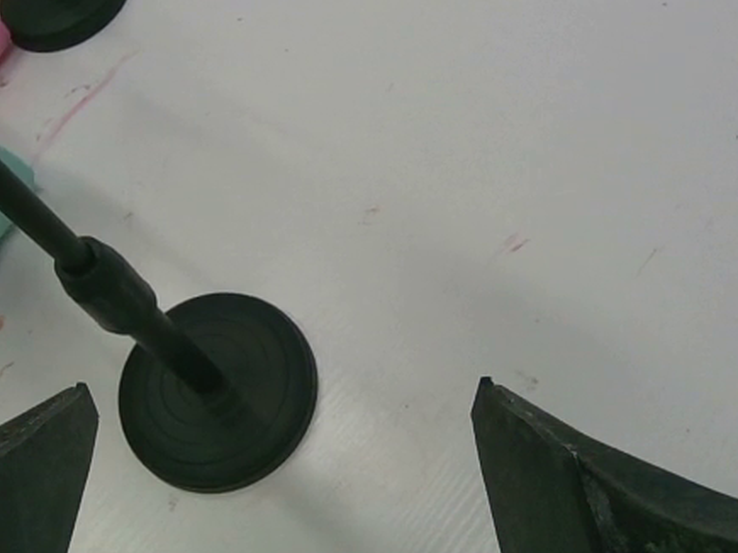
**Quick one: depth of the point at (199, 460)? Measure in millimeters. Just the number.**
327

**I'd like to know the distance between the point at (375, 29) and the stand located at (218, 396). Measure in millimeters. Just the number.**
272

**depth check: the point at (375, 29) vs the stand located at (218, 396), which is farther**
point at (375, 29)

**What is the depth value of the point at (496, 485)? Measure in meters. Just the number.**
0.133

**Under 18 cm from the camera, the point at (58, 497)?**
Yes

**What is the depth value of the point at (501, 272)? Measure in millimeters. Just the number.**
365

